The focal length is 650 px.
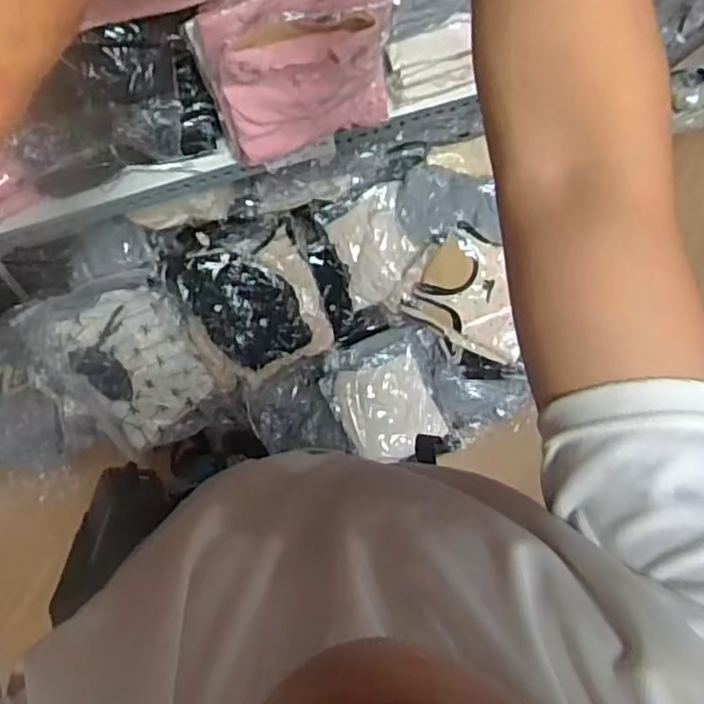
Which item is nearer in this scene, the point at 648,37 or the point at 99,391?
the point at 648,37

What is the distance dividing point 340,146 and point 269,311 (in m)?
0.398

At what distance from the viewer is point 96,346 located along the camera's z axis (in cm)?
118.7

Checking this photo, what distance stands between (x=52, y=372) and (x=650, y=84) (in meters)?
1.112

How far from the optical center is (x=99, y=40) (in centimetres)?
64.3

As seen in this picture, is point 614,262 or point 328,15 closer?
point 614,262

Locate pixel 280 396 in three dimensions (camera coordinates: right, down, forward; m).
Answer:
(-0.148, 0.093, 1.358)

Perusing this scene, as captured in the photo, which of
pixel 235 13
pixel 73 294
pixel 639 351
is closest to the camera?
pixel 639 351

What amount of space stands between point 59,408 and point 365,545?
1.006 m

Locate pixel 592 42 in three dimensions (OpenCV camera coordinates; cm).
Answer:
(10.7, -13.7, 29.0)

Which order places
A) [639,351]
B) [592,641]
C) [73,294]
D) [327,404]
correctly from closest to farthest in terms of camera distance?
[592,641]
[639,351]
[73,294]
[327,404]

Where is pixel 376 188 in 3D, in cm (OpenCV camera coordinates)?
(5.2, -33.9, 135.2)

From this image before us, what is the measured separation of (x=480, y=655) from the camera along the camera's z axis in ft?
0.840

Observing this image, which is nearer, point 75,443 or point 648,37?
point 648,37

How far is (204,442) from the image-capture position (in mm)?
1465

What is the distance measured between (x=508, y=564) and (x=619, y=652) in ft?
0.183

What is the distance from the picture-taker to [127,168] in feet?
2.733

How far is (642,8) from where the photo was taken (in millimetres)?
289

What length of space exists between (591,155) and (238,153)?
629mm

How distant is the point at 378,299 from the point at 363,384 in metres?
0.183

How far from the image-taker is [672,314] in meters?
0.290

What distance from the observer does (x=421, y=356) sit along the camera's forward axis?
137.0 centimetres

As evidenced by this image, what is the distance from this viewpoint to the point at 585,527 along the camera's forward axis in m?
0.290
